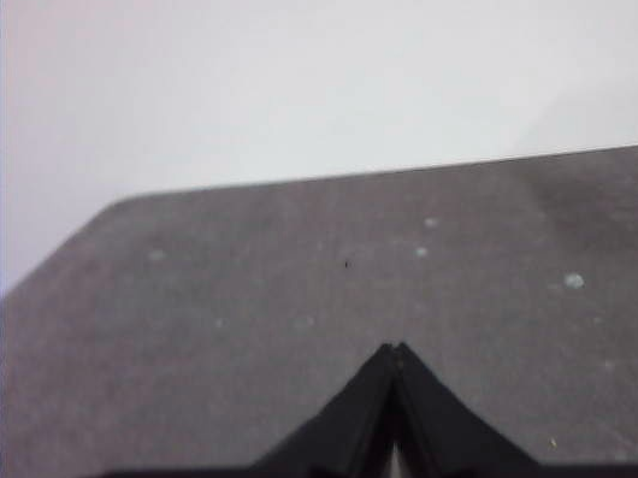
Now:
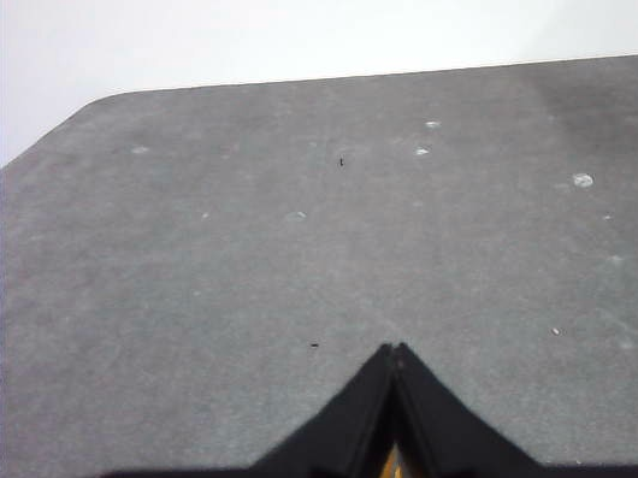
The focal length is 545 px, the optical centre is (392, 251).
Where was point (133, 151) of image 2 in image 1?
[150, 255]
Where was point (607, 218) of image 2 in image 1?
[598, 321]
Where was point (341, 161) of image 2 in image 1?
[346, 264]
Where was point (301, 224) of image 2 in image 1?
[310, 331]
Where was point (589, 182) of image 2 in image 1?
[580, 282]
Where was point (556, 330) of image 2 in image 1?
[554, 441]
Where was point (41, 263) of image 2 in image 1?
[64, 376]
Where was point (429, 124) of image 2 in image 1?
[428, 223]
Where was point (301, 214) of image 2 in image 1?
[310, 320]
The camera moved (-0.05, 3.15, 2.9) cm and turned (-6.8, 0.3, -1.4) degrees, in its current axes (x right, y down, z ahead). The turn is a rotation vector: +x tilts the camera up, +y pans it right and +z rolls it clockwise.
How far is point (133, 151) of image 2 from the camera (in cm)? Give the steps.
Same point in image 1: (150, 255)
Lens distortion: small
Without the rotation = (150, 255) rotated by (6.8, -0.3, 1.4) degrees = (146, 184)
Parallax in y = 184 - 151 = 33 px
Pixels from centre = 184 - 251 = -67 px
Depth = (focal length · move down - pixels from centre · move ahead) / parallax = (545 · 3.15 - (-67) · 2.9) / 33 = (1716.75 - (-194.3)) / 33 = 1911.05 / 33 = 57.9 cm
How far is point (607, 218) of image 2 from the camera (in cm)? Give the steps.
Same point in image 1: (598, 321)
Lens distortion: small
Without the rotation = (598, 321) rotated by (6.8, -0.3, 1.4) degrees = (592, 261)
Parallax in y = 261 - 218 = 43 px
Pixels from centre = 261 - 251 = 10 px
Depth = (focal length · move down - pixels from centre · move ahead) / parallax = (545 · 3.15 - 10 · 2.9) / 43 = (1716.75 - 29) / 43 = 1687.75 / 43 = 39.2 cm
